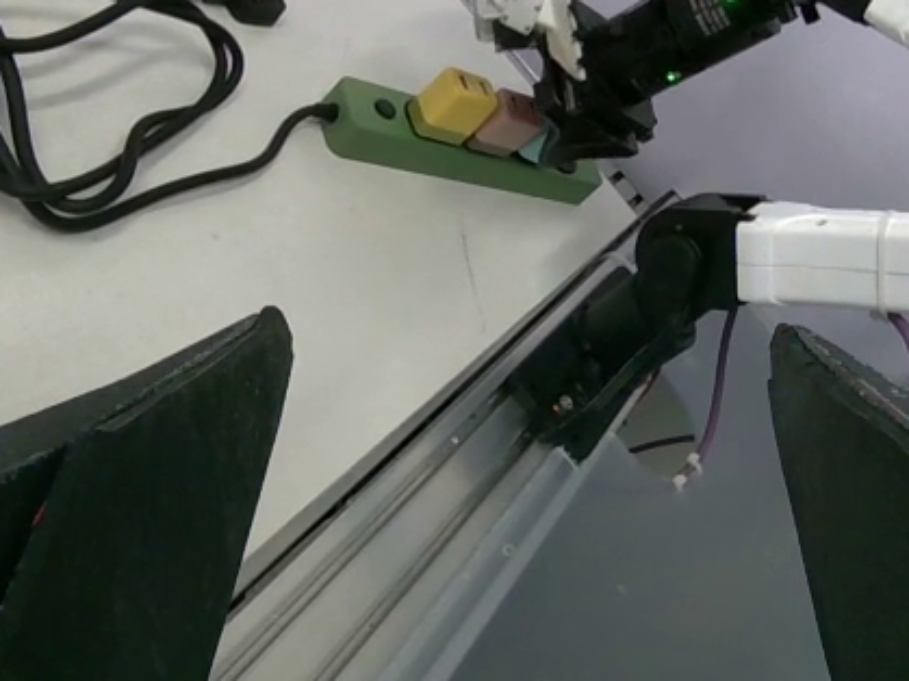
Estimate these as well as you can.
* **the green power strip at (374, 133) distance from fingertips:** 0.410 metres
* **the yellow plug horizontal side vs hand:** left
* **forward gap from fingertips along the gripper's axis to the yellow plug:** 0.330 metres
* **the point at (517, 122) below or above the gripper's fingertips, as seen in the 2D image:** above
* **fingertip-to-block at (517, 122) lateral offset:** left 0.029 metres
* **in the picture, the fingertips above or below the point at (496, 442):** above
